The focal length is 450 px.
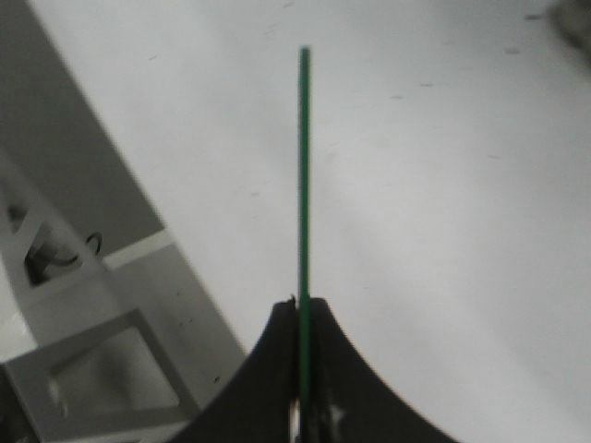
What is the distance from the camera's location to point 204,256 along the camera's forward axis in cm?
27.4

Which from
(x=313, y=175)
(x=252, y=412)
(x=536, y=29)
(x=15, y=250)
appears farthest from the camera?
(x=15, y=250)

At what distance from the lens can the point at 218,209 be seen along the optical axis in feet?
0.89

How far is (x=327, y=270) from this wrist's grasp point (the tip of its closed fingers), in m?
0.12

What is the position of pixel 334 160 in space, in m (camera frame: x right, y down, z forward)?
(0.022, -0.027, 0.239)

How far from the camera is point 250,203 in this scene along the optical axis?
0.854 feet

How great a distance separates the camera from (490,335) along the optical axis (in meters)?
0.21

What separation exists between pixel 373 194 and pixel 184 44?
152mm

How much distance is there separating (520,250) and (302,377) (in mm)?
143

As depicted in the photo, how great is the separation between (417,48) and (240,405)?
19.7 centimetres

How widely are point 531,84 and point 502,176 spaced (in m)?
0.04

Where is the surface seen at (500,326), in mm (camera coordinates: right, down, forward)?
(92, 51, 205)

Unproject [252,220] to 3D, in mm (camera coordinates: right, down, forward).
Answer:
(-23, 5, 260)

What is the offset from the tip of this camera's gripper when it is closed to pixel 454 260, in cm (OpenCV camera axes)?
(7.3, -0.9, 9.6)

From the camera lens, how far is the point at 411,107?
221 millimetres

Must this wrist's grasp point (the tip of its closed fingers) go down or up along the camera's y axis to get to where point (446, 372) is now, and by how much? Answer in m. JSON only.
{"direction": "down", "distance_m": 0.043}

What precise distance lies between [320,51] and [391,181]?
0.261 ft

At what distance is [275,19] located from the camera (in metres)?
0.25

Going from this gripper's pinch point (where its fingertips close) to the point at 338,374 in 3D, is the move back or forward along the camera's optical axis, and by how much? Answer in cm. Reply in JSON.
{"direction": "back", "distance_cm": 3.8}

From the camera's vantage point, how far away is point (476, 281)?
209 millimetres

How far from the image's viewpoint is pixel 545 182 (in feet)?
0.65

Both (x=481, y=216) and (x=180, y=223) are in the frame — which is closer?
(x=481, y=216)

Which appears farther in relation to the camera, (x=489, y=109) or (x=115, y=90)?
(x=115, y=90)

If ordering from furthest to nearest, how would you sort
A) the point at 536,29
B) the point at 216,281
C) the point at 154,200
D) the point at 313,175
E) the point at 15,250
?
1. the point at 15,250
2. the point at 154,200
3. the point at 216,281
4. the point at 313,175
5. the point at 536,29

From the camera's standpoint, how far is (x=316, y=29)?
243 mm

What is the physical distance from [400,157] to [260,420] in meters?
0.18

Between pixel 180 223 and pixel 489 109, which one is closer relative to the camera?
pixel 489 109
